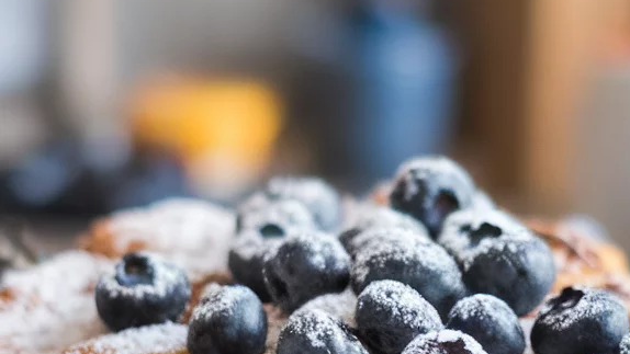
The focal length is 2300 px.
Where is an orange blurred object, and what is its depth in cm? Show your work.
Position in the image: (209, 127)
Endpoints: (130, 104), (273, 145)
Span in pixels = √((273 - 130)² + (145 - 104)²) = 149 px
Actual span ≈ 6.4 cm
Distance from the camera = focal length · actual span / span in pixels = 2300 · 6.4 / 149 = 98.8 cm
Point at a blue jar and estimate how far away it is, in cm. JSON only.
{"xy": [384, 84], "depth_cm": 101.1}
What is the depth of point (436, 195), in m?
0.409
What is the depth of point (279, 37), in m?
1.199
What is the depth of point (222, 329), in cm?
35.9
